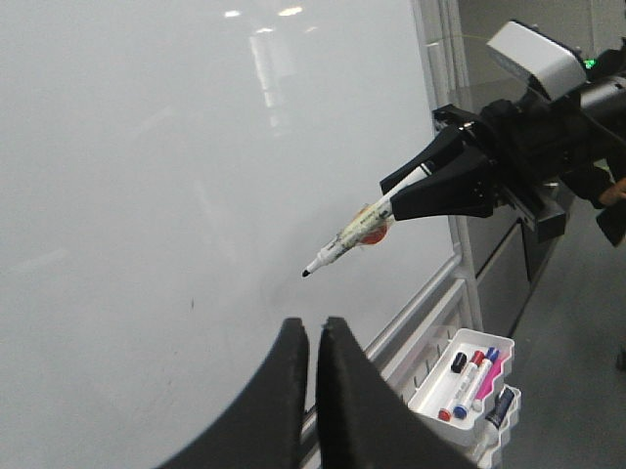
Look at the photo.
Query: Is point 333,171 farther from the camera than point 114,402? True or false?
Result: True
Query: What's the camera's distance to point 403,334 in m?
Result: From the lens, point 403,334 is about 0.624 m away.
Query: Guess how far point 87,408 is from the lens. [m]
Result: Judging by eye, point 87,408 is 0.294 m from the camera.
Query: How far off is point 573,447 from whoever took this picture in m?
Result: Relative to the camera, point 573,447 sits at a depth of 1.418 m.
